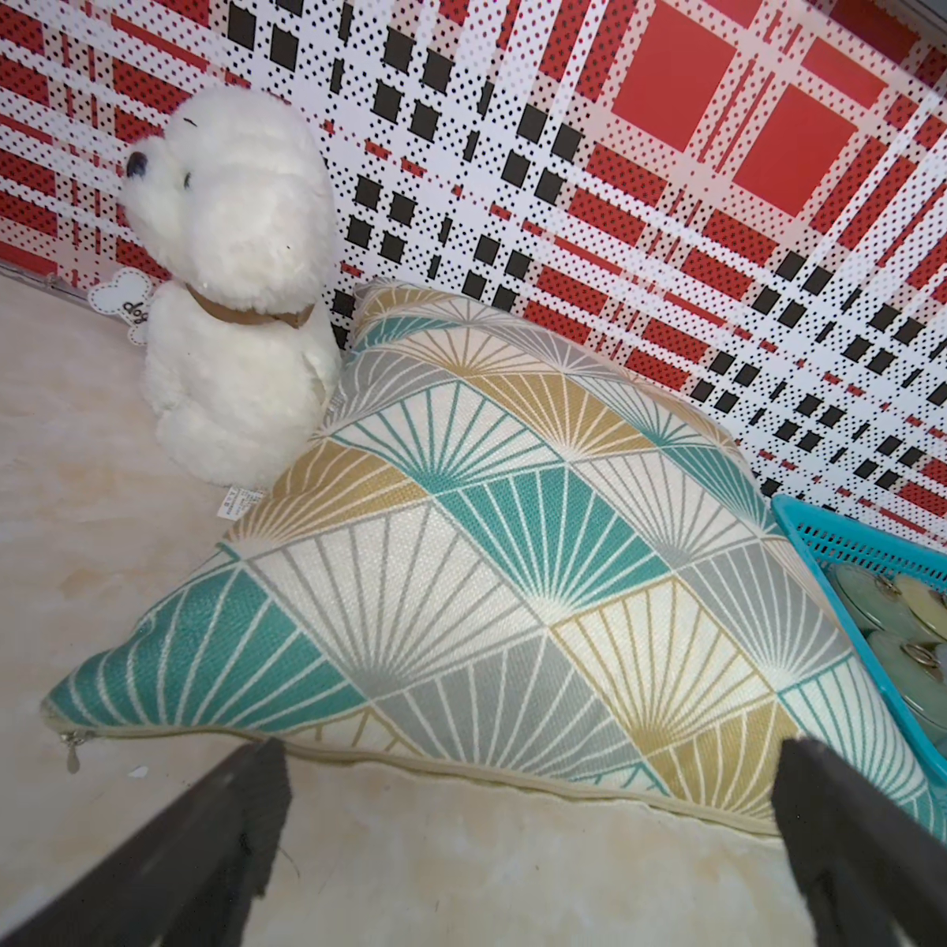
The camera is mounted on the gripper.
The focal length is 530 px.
Q: The distance from the gripper fingertips to the cushion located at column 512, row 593 is what? (in cm)
A: 13.7 cm.
